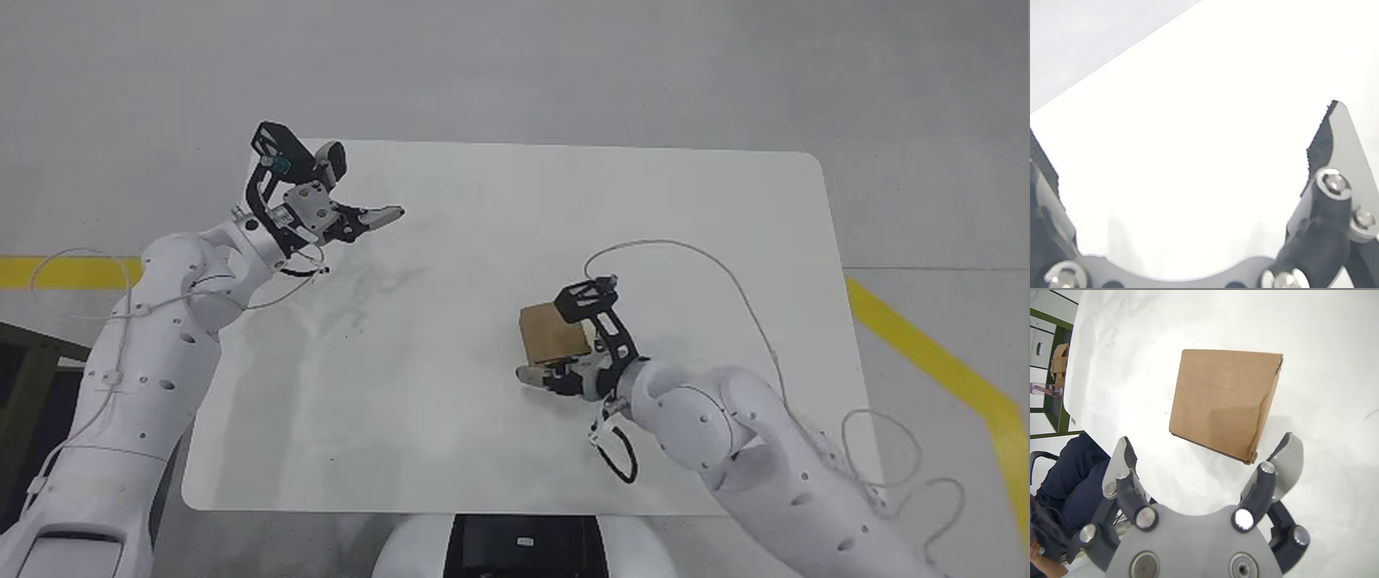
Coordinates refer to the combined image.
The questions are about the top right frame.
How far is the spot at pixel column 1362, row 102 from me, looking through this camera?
13.6in.

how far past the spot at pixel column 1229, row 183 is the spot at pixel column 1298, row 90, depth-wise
2.5in.

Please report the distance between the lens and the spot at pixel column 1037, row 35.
45.5in.

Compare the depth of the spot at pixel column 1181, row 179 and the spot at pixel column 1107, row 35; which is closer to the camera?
The spot at pixel column 1181, row 179.

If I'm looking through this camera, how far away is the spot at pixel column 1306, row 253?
2.9in.

